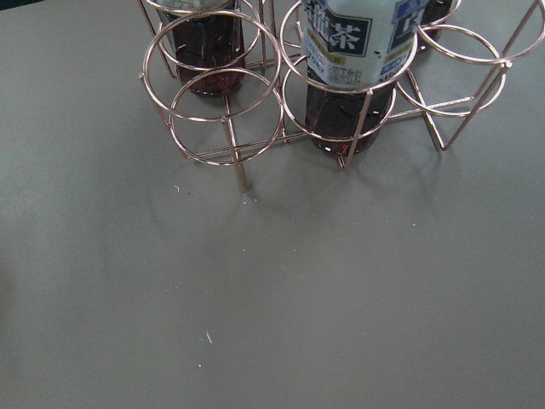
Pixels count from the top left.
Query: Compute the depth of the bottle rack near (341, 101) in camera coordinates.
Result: Its depth is about 26.7 cm.
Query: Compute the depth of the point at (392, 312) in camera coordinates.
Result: About 30.0 cm from the camera.
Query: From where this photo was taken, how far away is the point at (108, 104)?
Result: Somewhere near 38.0 cm.
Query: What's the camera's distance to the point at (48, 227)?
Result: 33.8 cm.
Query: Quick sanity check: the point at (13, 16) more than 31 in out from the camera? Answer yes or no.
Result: no
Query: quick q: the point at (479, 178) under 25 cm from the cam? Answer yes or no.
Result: no
